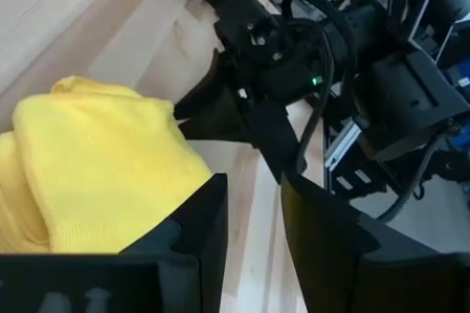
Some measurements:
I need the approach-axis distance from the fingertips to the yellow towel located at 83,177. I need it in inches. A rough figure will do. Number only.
4
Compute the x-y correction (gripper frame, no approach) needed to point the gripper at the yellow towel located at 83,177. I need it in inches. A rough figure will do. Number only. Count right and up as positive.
-4, -2
